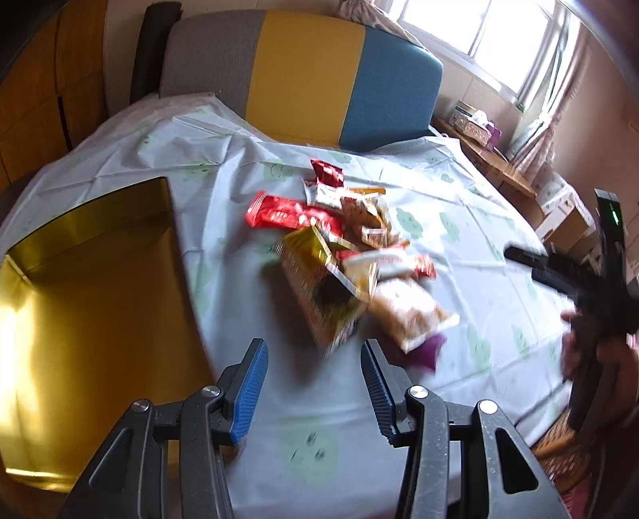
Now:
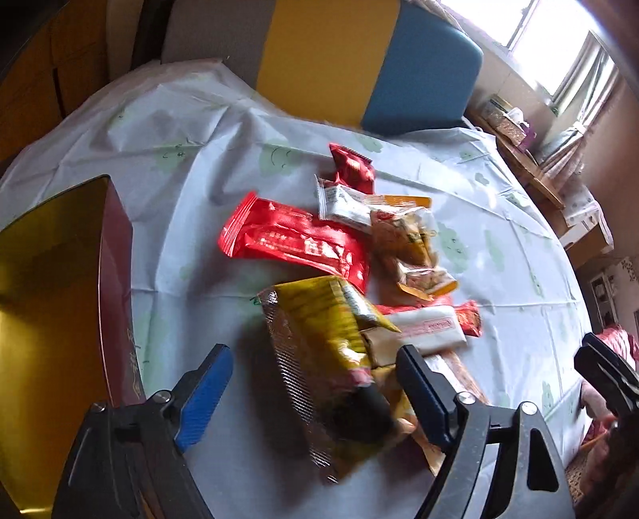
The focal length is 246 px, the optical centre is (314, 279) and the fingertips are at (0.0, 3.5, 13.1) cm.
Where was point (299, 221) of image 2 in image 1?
[294, 206]
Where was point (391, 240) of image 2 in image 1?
[357, 215]
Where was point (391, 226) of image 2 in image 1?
[355, 206]
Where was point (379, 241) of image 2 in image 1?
[349, 217]
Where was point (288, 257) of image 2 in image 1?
[289, 225]
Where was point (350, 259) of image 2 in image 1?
[329, 226]
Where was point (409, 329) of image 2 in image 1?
[372, 262]
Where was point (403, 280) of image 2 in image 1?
[366, 238]
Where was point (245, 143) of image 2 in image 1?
[251, 162]
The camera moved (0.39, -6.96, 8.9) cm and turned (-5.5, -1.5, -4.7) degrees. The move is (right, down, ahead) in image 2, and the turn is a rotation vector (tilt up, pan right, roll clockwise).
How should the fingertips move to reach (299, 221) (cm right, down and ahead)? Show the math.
In image 1: (294, 206)
Lens distortion: small
With the camera's turn undone = (294, 206) rotated by (5.5, 1.5, 4.7) degrees = (307, 178)
Disparity in y = 178 - 221 = -43 px
Pixels from centre = 178 - 279 = -101 px
Depth = (focal length · move down - pixels from centre · move ahead) / disparity = (246 · (-6.96) - (-101) · 8.9) / (-43) = (-1712.16 - (-898.9)) / (-43) = -813.26 / (-43) = 18.9 cm
Right of the camera = (x - centre x) · depth / focal length = (299 - 314) · 18.9 / 246 = -1.2 cm
Down from the camera = (y - centre y) · depth / focal length = (221 - 279) · 18.9 / 246 = -4.5 cm
From the fingertips = (right, down, depth) - fingertips = (-1.2, -4.5, 18.9) - (0.0, 3.5, 13.1) = (-1.2, -8.0, 5.8) cm
Would closing now pinch that exact spot? no
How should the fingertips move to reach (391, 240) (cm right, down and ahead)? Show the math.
In image 1: (357, 215)
Lens distortion: small
With the camera's turn undone = (357, 215) rotated by (5.5, 1.5, 4.7) degrees = (371, 193)
Disparity in y = 193 - 240 = -47 px
Pixels from centre = 193 - 279 = -86 px
Depth = (focal length · move down - pixels from centre · move ahead) / disparity = (246 · (-6.96) - (-86) · 8.9) / (-47) = (-1712.16 - (-765.4)) / (-47) = -946.76 / (-47) = 20.1 cm
Right of the camera ≈ 6.7 cm
Down from the camera ≈ -3.3 cm
From the fingertips = (right, down, depth) - fingertips = (6.7, -3.3, 20.1) - (0.0, 3.5, 13.1) = (6.7, -6.8, 7.0) cm
Would closing now pinch that exact spot? no
